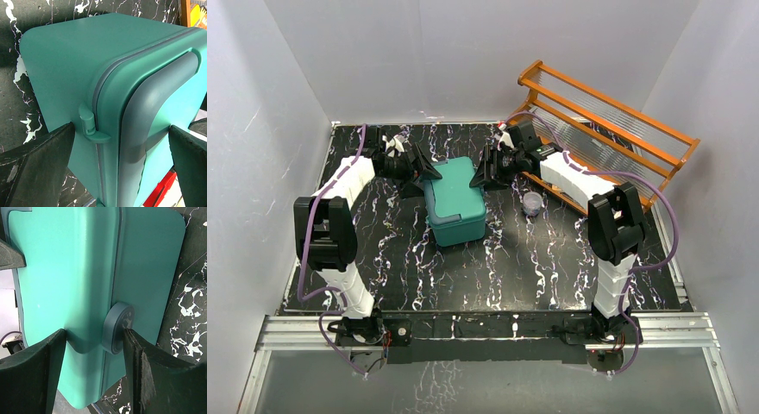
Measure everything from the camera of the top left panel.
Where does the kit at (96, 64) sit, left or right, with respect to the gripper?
left

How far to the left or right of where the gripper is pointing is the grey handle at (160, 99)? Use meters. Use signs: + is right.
0.024

